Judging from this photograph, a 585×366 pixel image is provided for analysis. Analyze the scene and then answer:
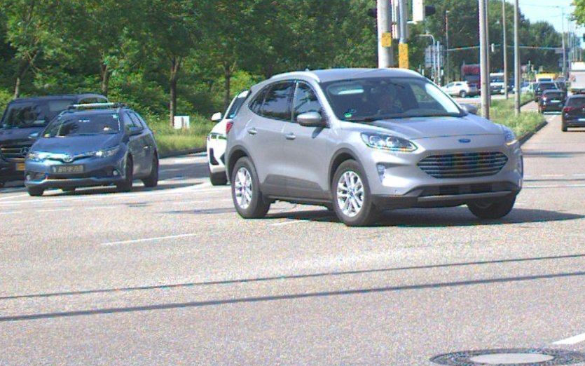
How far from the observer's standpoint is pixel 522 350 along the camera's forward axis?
1351 cm

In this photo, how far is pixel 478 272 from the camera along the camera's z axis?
18.8m

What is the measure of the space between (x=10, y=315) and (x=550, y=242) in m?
7.03

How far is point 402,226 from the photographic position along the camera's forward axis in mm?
25394

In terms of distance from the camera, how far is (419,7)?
123 feet

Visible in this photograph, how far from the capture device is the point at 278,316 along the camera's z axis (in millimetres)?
15747

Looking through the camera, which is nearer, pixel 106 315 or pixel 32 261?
pixel 106 315

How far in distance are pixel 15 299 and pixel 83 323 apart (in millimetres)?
2068

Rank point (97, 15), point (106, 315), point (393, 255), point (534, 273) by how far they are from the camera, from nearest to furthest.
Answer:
point (106, 315) → point (534, 273) → point (393, 255) → point (97, 15)

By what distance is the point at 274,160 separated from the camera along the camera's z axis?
89.1 feet

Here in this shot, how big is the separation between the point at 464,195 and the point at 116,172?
1625cm

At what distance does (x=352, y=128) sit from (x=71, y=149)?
1579 centimetres

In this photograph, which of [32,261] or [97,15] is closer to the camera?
[32,261]

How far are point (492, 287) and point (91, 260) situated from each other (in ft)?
17.0

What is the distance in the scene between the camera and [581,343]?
13632 mm

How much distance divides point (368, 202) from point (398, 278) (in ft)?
21.8

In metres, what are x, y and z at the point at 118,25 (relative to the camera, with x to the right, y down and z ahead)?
(-5.26, -4.71, 72.42)

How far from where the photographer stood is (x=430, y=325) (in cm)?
1499

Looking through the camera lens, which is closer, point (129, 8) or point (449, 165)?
point (449, 165)

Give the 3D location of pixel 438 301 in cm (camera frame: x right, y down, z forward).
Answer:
(100, 81, 1648)

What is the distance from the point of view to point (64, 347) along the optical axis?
561 inches

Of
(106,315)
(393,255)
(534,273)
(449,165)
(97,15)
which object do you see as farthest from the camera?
(97,15)

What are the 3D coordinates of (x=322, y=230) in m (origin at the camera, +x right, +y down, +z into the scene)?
(0.32, 0.49, 25.09)
